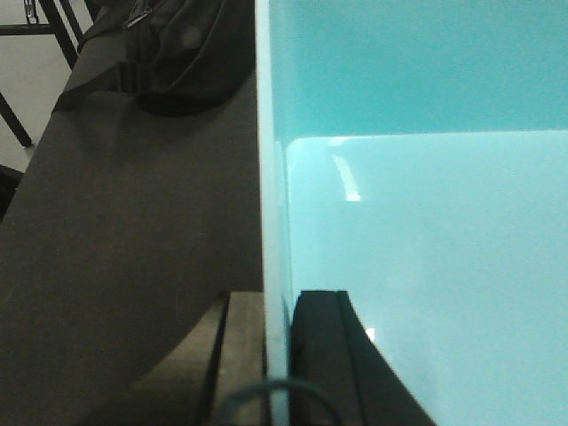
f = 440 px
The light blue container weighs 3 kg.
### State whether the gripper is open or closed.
The gripper fingers at the bottom edge look closed or nearly closed, though they are blurry and partly out of frame.

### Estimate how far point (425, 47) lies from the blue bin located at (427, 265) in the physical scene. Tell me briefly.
Straight line: 0.103 m.

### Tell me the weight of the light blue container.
The light blue container weighs 3 kg.

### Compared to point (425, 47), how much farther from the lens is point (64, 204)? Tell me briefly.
Around 0.313 m, I think.

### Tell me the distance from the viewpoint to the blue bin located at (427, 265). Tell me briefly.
0.206 m.

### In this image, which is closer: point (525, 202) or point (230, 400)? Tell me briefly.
Looks like point (230, 400).

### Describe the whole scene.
A light blue, smooth-walled container fills the right side of the view, and it appears empty where visible. To its left is a dark surface with a black bag at the far end, and dark metal legs stand on a pale floor in the top left corner. Blurry dark gripper parts reach in from the bottom edge.

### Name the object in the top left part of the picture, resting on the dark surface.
It looks like a black fabric bag with straps.

